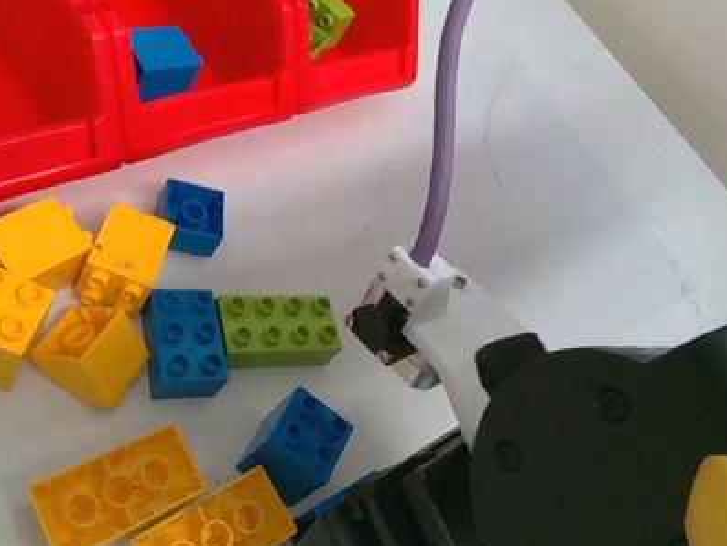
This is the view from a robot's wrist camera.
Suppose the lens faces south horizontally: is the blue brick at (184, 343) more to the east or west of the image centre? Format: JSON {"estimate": "east"}
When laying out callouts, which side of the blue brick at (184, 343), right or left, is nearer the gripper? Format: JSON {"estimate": "right"}
